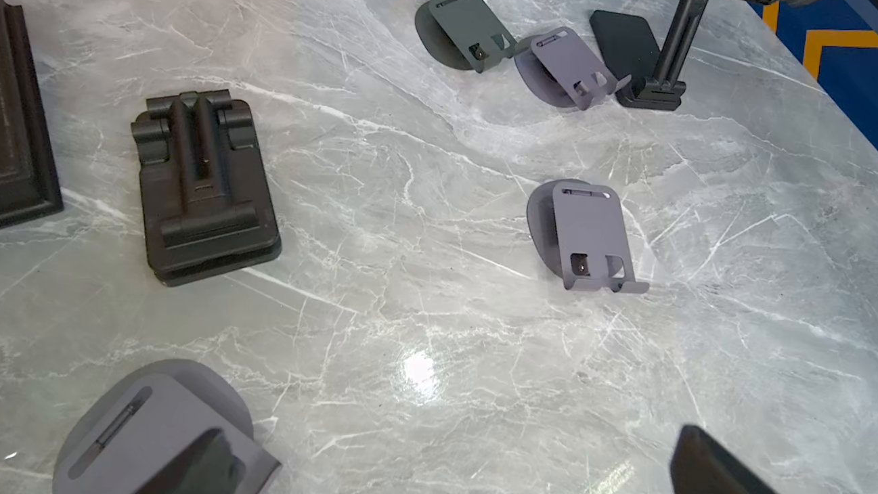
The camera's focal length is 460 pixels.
Ignoring sideways offset, the grey stand at (136, 442) is ahead of the fingertips along the gripper's axis by 0.077 m.
Seen from the wrist camera, the grey stand at (136, 442) is offset from the fingertips by 0.147 m left.
